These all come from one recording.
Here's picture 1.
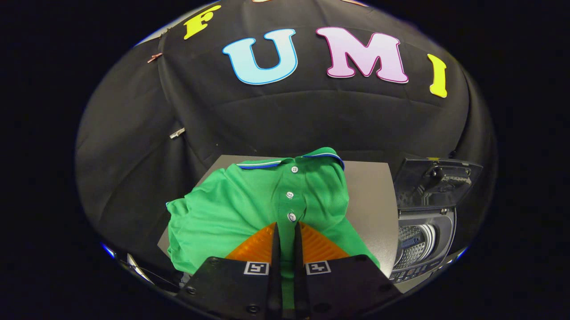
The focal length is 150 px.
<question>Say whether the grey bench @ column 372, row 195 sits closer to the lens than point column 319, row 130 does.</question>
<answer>Yes.</answer>
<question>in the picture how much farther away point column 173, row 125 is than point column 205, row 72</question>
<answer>16.9 centimetres.</answer>
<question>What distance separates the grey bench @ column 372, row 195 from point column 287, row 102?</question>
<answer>59.7 centimetres.</answer>
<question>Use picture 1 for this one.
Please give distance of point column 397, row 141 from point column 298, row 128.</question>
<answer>56.6 centimetres.</answer>
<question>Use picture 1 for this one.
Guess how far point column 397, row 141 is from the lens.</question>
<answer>63.6 centimetres.</answer>
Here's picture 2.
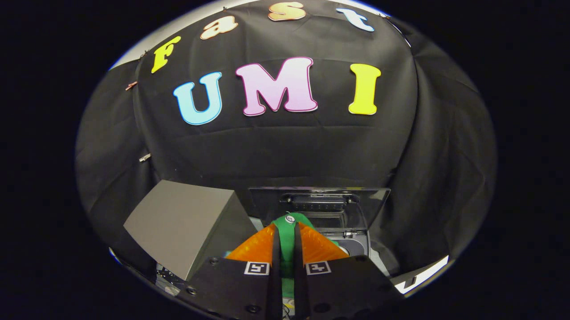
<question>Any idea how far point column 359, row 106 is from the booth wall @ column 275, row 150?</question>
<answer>54.2 centimetres.</answer>
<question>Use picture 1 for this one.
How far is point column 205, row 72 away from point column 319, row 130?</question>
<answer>71.7 centimetres.</answer>
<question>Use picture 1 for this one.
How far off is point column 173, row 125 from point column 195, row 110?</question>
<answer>18.8 centimetres.</answer>
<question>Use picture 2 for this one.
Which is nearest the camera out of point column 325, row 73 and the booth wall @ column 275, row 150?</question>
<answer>Point column 325, row 73.</answer>
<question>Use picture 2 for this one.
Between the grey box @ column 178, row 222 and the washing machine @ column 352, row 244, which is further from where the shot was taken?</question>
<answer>The washing machine.</answer>
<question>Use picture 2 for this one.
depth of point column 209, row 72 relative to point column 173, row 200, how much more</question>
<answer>19.4 centimetres.</answer>
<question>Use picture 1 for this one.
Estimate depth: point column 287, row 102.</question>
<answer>62.3 centimetres.</answer>
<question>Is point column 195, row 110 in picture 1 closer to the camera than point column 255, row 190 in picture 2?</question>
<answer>No.</answer>
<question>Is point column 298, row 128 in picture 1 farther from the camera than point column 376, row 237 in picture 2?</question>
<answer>No.</answer>
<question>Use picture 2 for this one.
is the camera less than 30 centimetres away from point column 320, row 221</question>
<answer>No.</answer>
